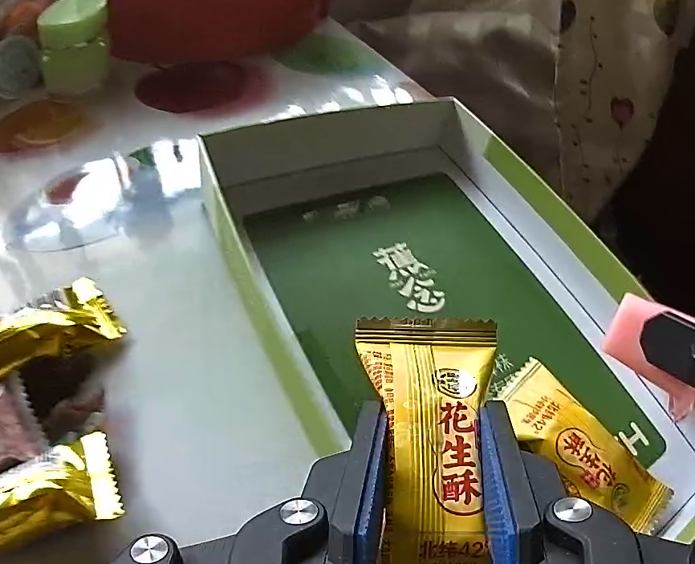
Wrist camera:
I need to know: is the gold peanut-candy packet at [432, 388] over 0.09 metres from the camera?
yes
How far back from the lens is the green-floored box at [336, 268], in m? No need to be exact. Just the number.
0.22
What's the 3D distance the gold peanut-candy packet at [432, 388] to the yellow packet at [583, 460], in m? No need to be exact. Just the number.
0.08
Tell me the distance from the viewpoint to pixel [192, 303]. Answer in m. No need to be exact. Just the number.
0.20
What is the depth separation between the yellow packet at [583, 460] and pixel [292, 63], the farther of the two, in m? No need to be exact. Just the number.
0.20
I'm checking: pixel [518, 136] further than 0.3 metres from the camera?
yes
